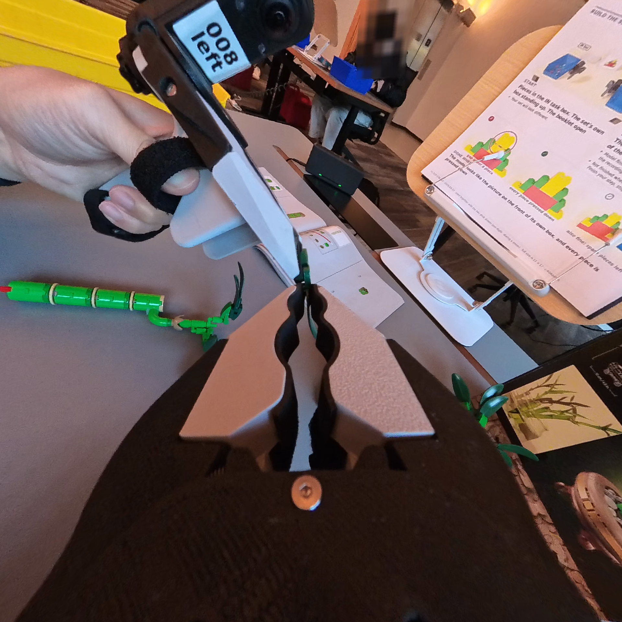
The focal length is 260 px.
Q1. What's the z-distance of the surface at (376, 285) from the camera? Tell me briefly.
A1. Somewhere near 42.7 centimeters.

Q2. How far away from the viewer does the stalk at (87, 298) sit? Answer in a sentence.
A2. I'd say 21.4 centimeters.

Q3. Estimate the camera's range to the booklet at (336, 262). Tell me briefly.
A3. 41.1 centimeters.

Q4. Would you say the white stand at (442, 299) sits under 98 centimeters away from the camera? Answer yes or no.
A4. yes

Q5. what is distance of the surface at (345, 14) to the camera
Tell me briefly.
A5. Maybe 427.4 centimeters.

